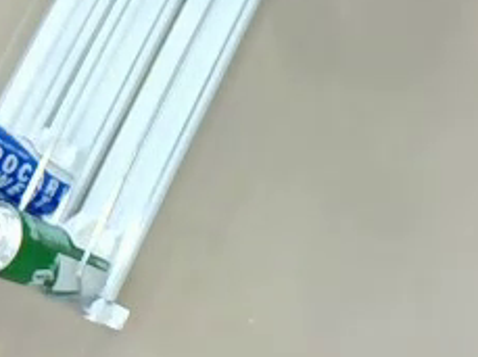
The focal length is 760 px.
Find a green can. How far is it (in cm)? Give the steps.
Location: (11, 245)
Endpoints: (21, 282), (47, 225)
Span in pixels = √((47 - 21)² + (282 - 225)²) = 63 px
Real span ≈ 4.5 cm
Depth = focal length × real span / span in pixels = 760 × 4.5 / 63 = 54.3 cm
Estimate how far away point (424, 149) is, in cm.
57.5
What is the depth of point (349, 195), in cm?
58.4
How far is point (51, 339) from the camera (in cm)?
62.9
